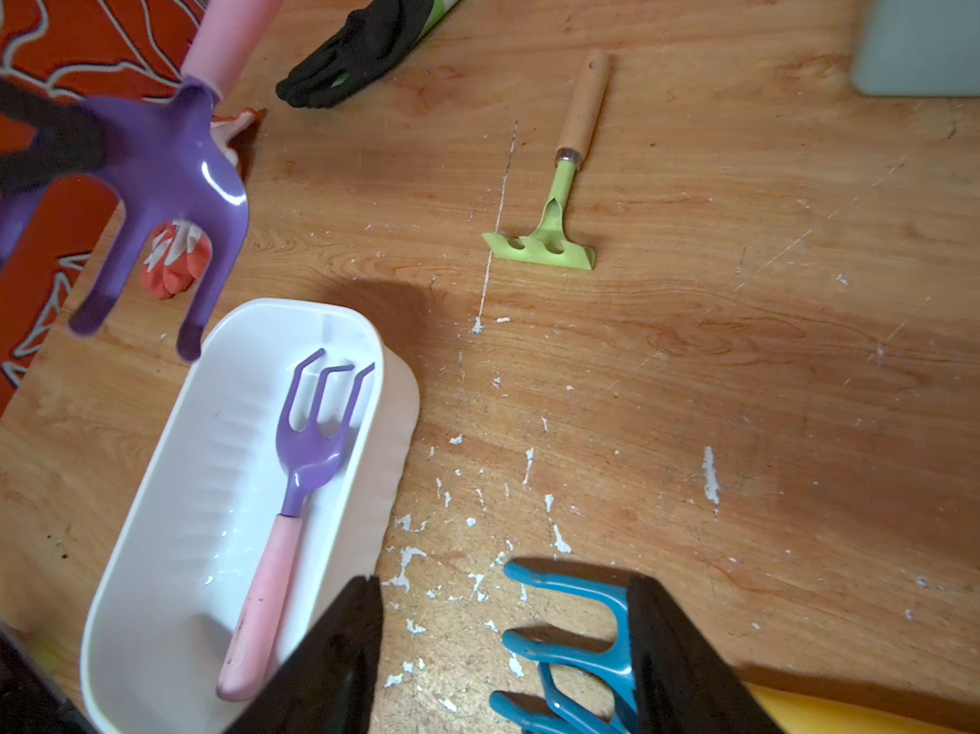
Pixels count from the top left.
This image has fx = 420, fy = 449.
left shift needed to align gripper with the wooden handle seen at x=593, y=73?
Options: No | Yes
No
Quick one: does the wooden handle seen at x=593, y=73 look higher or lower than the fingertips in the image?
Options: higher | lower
higher
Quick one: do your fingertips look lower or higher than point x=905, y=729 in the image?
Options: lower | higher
higher
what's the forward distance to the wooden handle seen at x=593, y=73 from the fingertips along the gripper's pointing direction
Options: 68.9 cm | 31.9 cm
31.9 cm
